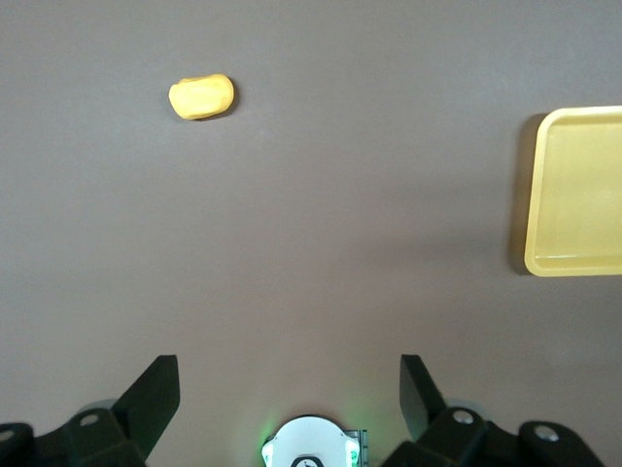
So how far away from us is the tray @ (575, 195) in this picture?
0.60 metres
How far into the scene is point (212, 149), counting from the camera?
0.60 metres
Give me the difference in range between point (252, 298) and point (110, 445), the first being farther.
0.56 metres
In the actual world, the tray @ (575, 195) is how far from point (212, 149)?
0.58 metres
